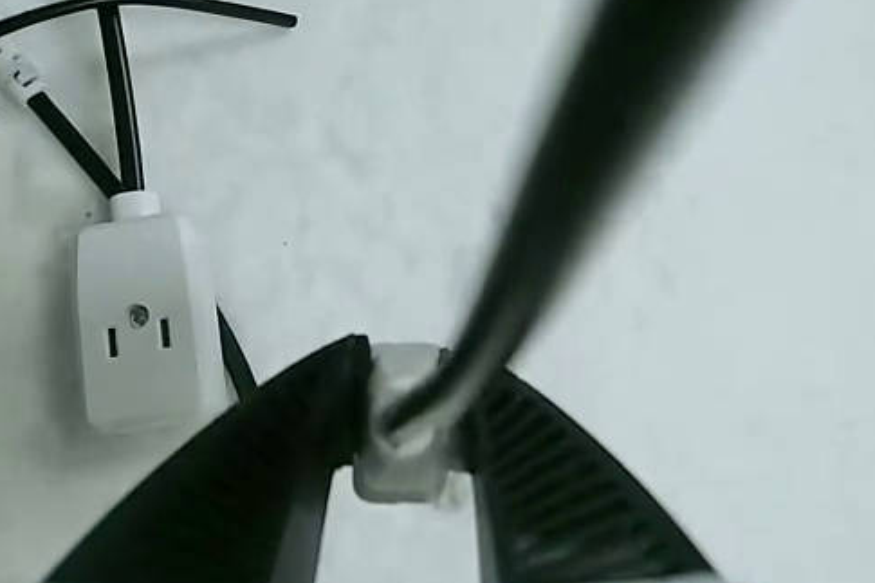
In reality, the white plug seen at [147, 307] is 30 millimeters wide.
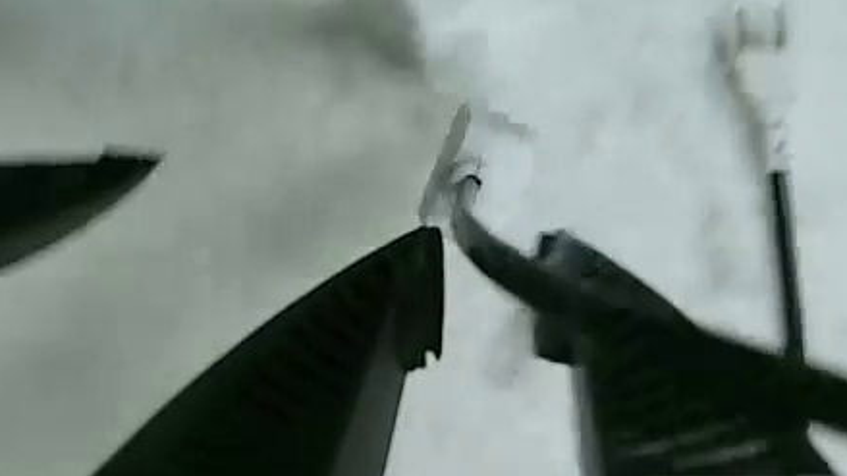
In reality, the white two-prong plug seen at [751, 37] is 18 millimeters wide.
